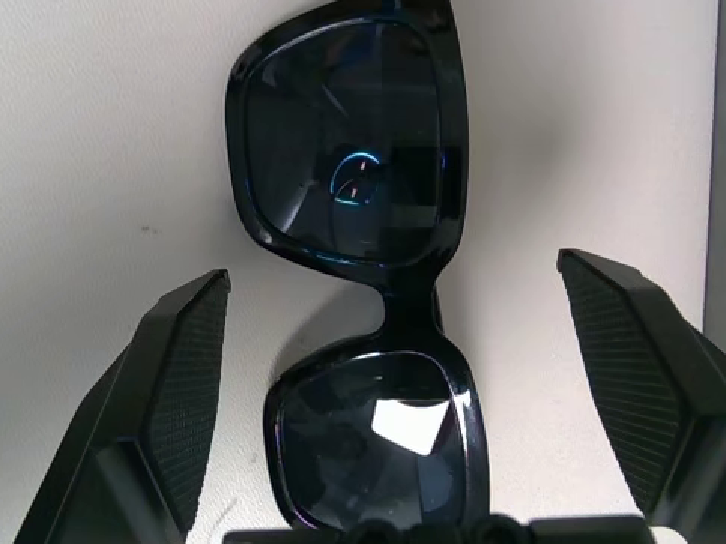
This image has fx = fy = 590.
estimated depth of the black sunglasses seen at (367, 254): 14 cm
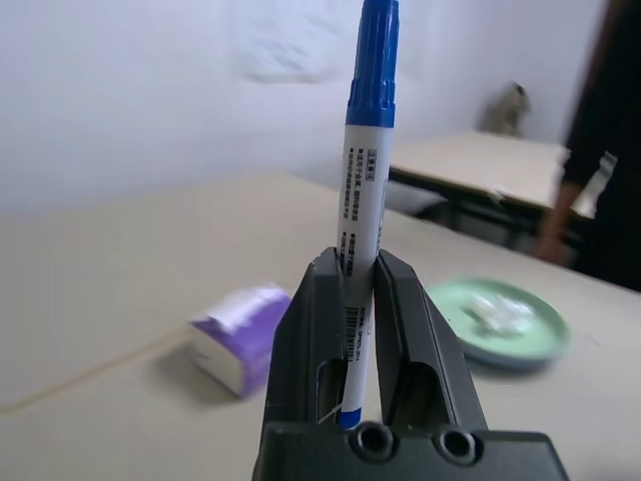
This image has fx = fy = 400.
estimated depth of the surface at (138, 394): 42 cm
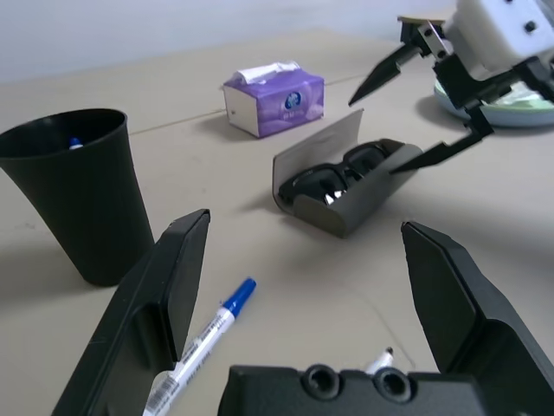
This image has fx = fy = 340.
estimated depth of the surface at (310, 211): 32 cm
